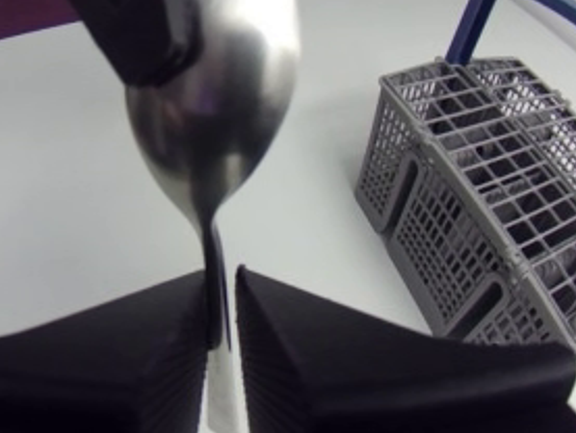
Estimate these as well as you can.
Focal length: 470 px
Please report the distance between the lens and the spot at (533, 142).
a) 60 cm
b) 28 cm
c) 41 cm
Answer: b) 28 cm
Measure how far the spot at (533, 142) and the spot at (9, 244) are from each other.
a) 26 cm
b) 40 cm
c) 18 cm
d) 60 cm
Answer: b) 40 cm
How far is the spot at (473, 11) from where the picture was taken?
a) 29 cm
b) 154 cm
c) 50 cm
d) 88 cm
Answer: a) 29 cm
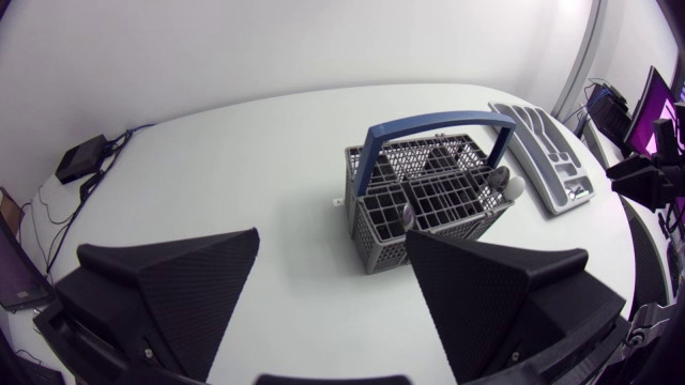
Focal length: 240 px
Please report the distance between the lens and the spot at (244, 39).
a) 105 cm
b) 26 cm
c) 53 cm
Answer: c) 53 cm
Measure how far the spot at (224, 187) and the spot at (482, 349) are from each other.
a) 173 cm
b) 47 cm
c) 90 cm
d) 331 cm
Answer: b) 47 cm
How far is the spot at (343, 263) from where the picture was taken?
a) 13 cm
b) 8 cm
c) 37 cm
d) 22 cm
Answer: c) 37 cm
